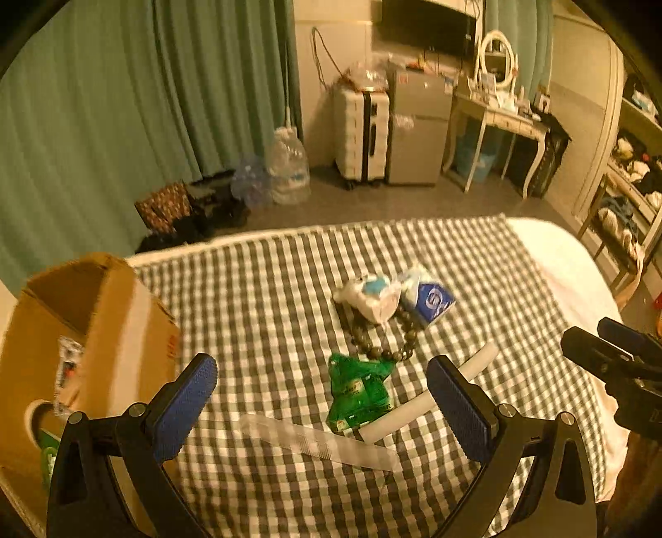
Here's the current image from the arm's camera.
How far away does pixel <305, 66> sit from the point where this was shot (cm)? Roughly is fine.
Somewhere near 119 centimetres.
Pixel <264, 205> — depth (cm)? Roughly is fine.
Somewhere near 143 centimetres.
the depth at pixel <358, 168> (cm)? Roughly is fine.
The camera is 142 centimetres from pixel <358, 168>.
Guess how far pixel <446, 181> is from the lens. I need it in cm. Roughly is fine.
161 centimetres.
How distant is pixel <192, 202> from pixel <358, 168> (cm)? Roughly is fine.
It's about 105 centimetres.
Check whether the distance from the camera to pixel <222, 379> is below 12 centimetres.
no
